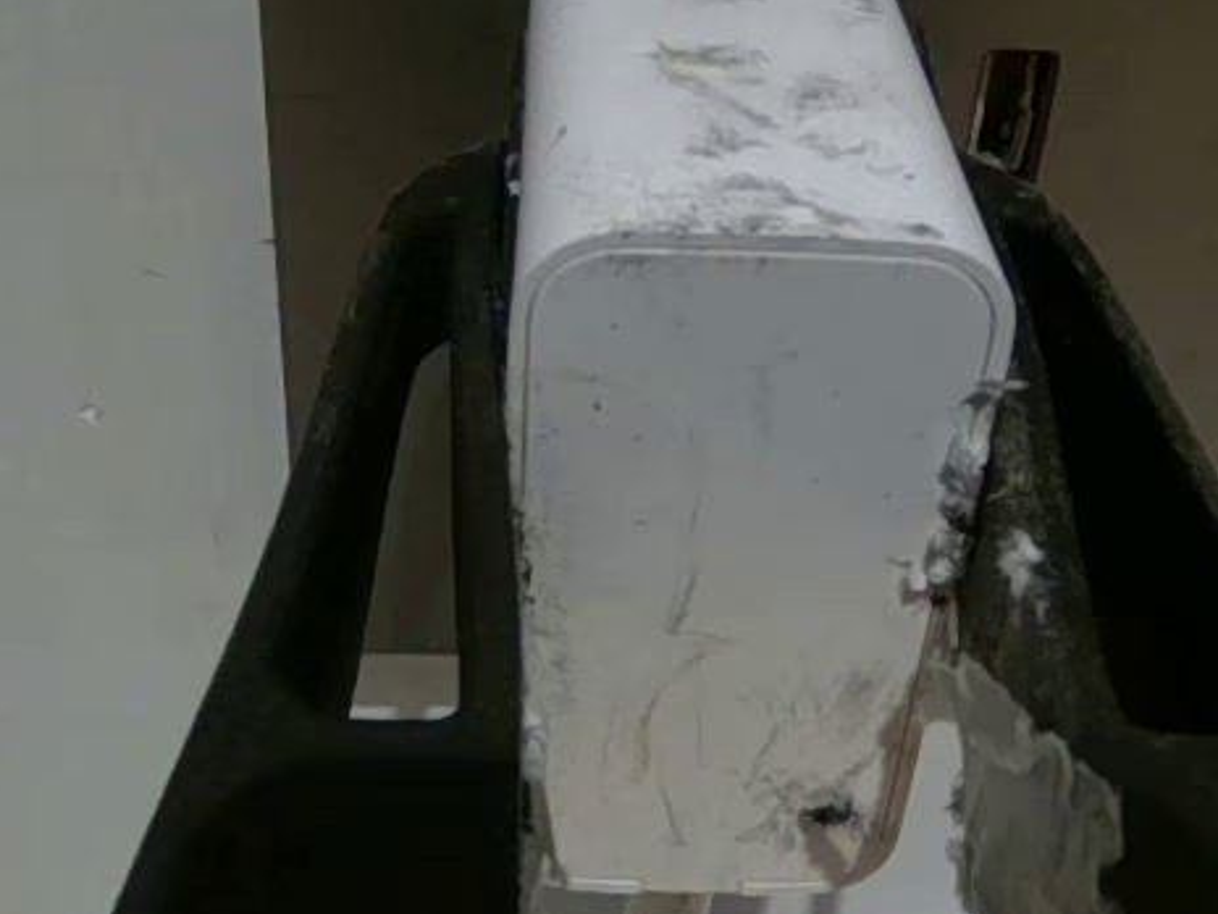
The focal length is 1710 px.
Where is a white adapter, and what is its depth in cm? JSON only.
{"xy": [759, 295], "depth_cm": 9.7}
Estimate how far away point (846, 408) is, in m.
0.101
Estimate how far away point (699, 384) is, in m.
0.100
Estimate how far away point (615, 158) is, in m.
0.101
